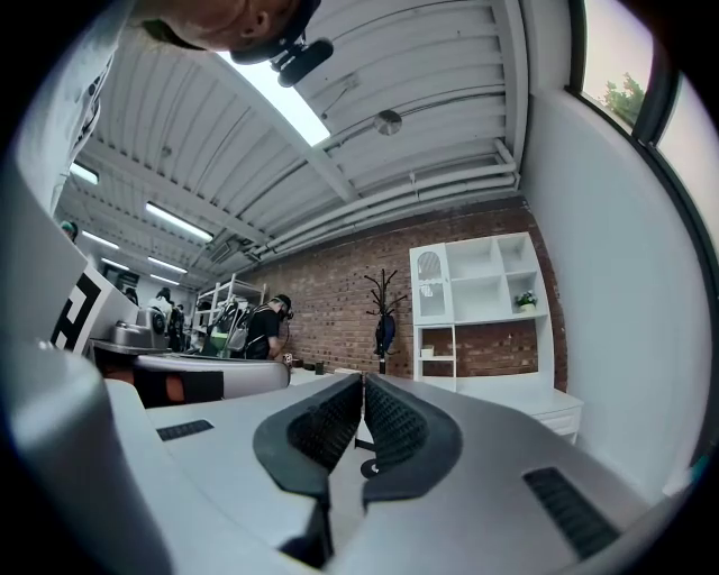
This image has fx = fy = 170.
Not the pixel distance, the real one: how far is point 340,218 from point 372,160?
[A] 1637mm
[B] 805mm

B

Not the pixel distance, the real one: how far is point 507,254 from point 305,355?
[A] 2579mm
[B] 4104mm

A

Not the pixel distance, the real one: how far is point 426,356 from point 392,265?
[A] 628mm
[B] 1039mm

B

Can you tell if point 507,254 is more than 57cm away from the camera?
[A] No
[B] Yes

B

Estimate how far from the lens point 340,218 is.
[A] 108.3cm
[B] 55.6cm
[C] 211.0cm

C

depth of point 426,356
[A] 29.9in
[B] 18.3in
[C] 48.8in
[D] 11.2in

C

